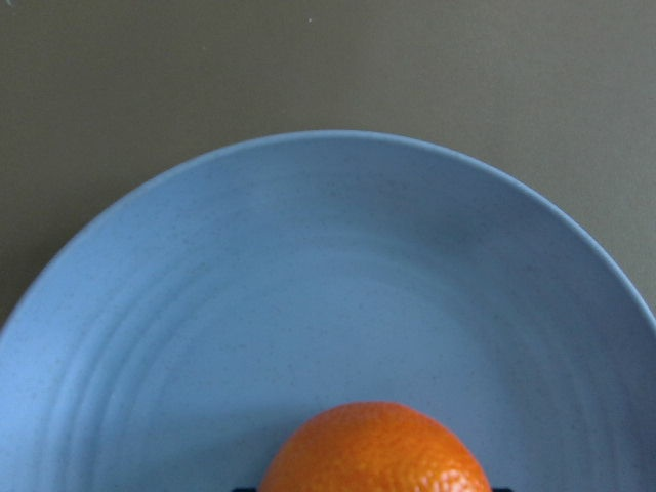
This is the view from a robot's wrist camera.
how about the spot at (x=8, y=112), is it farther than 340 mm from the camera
no
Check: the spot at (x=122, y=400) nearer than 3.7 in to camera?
no
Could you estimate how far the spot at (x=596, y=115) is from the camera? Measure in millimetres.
approximately 199 mm
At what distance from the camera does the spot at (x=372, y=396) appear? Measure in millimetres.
approximately 172 mm
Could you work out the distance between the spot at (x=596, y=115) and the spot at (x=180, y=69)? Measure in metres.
approximately 0.175 m
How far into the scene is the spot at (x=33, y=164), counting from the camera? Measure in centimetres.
approximately 18.6 cm
